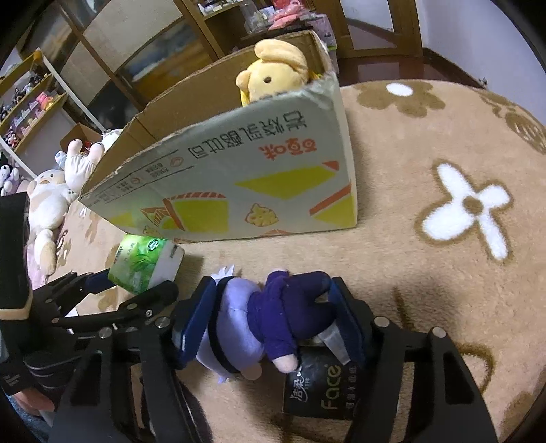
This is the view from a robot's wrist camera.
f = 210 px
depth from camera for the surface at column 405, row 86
I'd estimate 19.0 centimeters.
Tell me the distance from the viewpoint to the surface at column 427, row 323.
I'd say 9.2 centimeters.
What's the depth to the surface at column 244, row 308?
Maybe 10.6 centimeters.
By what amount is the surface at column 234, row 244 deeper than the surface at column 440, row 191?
About 5.7 centimeters further away.
